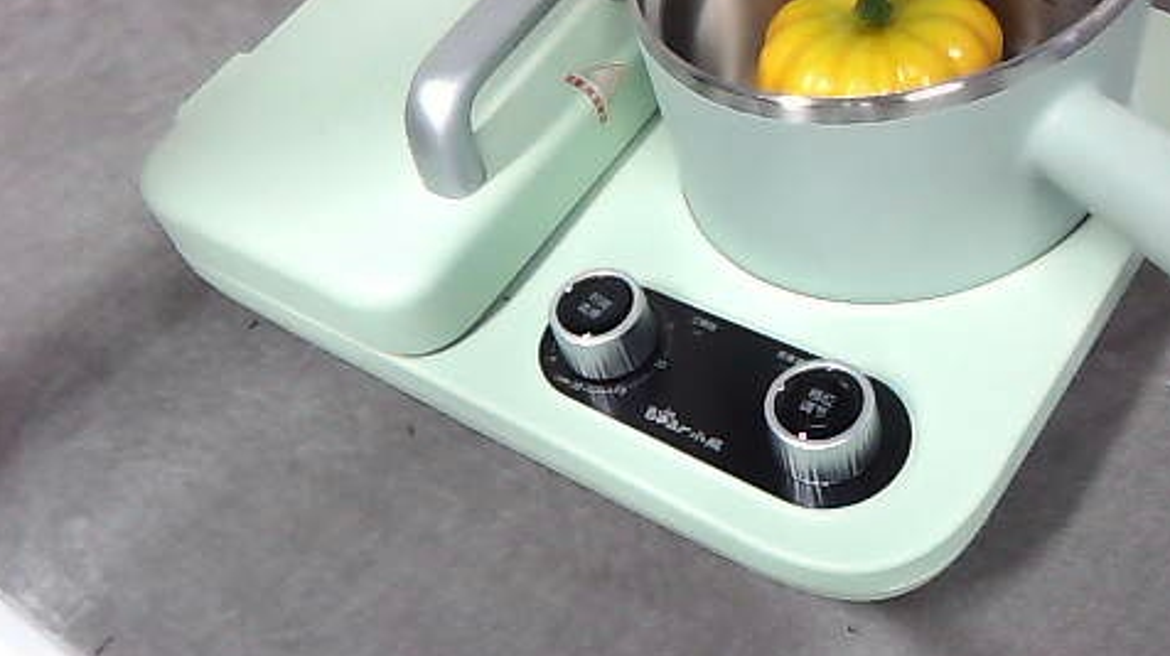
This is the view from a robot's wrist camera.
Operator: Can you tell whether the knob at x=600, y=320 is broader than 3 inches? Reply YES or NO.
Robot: NO
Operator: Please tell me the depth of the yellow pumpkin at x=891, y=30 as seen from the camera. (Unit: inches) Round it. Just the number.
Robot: 14
